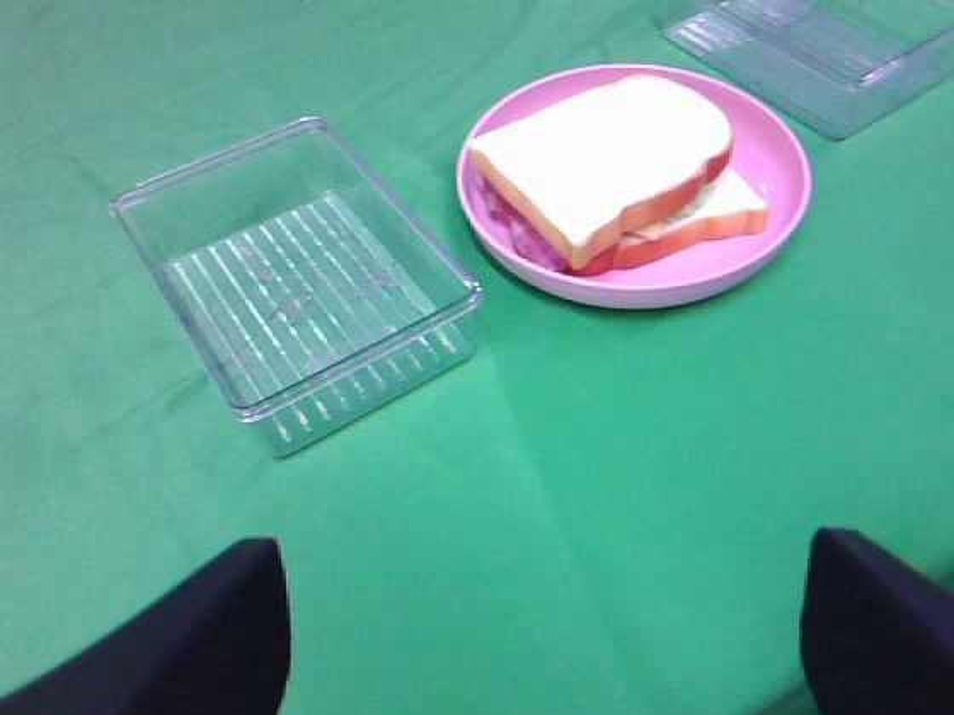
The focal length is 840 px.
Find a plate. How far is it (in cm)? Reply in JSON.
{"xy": [770, 160], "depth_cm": 52.9}
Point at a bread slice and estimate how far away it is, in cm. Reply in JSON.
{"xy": [615, 157], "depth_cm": 49.9}
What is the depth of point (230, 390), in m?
0.406
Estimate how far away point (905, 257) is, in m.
0.499
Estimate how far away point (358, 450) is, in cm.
42.7
